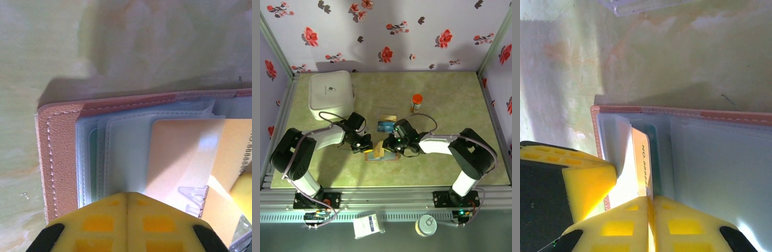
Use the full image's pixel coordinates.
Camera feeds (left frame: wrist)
(1) What's the z-distance of the yellow credit card located at (243, 147) from the camera?
Solution: 95 millimetres.
(2) The yellow credit card located at (243, 147) relative to the end effector axis, up/down, as seen from the wrist camera?
Solution: Up 17 millimetres.
(3) side-to-side offset of the yellow credit card located at (243, 147) from fingertips
Solution: Right 54 millimetres.
